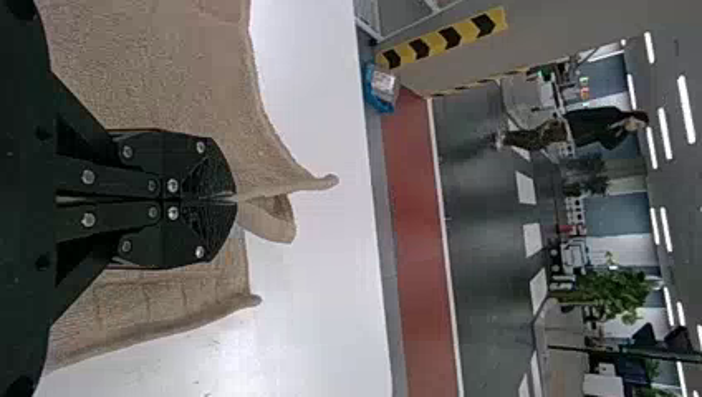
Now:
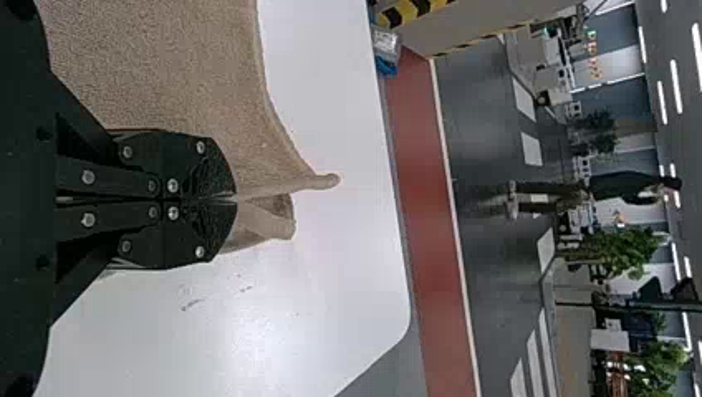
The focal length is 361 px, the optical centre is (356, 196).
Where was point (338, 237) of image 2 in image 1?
[316, 311]
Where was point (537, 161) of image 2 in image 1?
[531, 199]
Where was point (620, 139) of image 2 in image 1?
[611, 181]
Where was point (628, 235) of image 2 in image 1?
[620, 278]
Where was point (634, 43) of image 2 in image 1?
[624, 90]
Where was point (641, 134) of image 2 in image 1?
[631, 177]
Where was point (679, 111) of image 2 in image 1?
[669, 157]
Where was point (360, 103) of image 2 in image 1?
[348, 164]
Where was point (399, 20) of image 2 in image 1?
[398, 62]
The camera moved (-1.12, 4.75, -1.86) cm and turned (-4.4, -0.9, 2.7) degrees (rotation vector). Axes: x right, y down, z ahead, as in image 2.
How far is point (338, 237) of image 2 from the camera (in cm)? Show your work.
Match in image 1: (316, 311)
Lens distortion: small
Without the rotation = (316, 311) rotated by (4.4, 0.9, -2.7) degrees = (327, 283)
Shift in y = 283 - 237 = 46 px
Pixels from centre = 283 - 196 = 87 px
Depth = (focal length * move down - pixels from centre * move ahead) / shift = (361 * 4.75 - 87 * (-1.86)) / 46 = (1714.75 - (-161.82)) / 46 = 1876.57 / 46 = 40.8 cm
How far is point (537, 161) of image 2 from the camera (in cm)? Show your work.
Match in image 1: (531, 199)
Lens distortion: small
Without the rotation = (531, 199) rotated by (4.4, 0.9, -2.7) degrees = (538, 163)
Shift in y = 163 - 161 = 2 px, too small to triangulate
Depth by eye ≈ 730.0 cm
